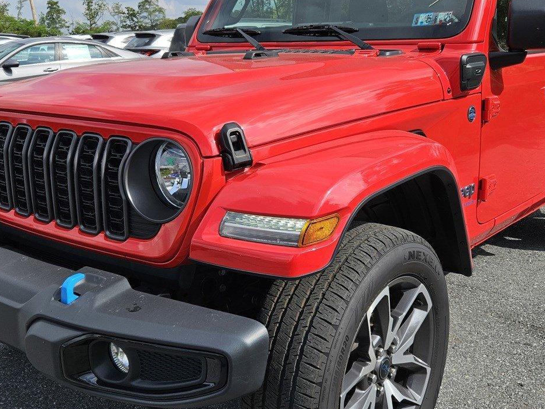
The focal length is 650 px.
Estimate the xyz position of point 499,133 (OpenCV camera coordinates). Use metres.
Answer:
(1.07, -0.34, 3.07)

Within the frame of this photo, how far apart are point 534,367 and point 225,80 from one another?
77.7 inches

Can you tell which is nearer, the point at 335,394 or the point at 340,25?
the point at 335,394

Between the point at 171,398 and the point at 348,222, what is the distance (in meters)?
0.69

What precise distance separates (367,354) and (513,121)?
163 cm

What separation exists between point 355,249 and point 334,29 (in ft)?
4.81

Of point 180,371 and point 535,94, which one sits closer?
point 180,371

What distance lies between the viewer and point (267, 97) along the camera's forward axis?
214 centimetres

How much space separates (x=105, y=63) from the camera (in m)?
2.95

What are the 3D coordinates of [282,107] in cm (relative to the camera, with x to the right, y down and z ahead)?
(3, -32, 213)

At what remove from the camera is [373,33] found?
302cm

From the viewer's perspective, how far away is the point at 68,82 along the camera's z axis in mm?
2513

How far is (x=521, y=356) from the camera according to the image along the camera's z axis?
3144 mm

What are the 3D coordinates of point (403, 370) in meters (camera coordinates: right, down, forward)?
(0.48, 0.60, 2.37)

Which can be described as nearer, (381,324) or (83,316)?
(83,316)

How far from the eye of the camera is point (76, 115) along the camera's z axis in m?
2.15

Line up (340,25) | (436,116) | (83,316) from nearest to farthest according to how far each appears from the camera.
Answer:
(83,316) → (436,116) → (340,25)

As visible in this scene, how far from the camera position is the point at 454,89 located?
2.74m

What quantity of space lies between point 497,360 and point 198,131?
2.01 metres

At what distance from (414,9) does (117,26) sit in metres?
62.0

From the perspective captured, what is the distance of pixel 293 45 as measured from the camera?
3142 millimetres

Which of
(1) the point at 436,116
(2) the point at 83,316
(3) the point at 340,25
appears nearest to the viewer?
(2) the point at 83,316

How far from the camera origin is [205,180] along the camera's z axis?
6.23 feet
